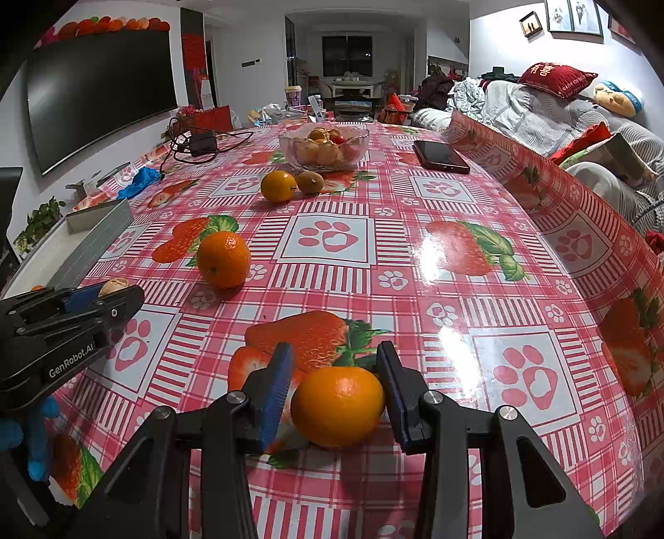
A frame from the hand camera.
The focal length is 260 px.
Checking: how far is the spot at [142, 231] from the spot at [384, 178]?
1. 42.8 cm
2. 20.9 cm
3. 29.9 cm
3

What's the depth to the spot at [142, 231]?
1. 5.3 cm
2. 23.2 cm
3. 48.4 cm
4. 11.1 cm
2

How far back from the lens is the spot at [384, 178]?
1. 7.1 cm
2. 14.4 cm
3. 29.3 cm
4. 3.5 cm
3

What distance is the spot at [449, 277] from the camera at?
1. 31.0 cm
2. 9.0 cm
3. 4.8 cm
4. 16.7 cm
4

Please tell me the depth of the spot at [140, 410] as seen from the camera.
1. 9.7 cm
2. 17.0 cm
1

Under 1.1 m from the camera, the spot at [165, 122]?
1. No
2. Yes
1

